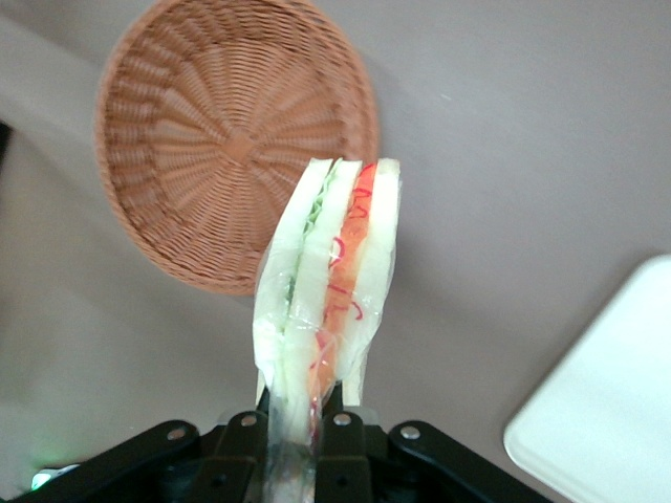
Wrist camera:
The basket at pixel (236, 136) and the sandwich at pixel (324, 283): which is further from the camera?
The basket
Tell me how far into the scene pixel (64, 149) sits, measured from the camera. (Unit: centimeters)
Approximately 48.7 cm
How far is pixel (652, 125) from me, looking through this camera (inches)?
Approximately 14.3 in
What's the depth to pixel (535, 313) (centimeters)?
Approximately 41.2 cm
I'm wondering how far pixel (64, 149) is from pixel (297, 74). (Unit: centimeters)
Approximately 30.6 cm
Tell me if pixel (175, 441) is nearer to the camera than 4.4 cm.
Nope
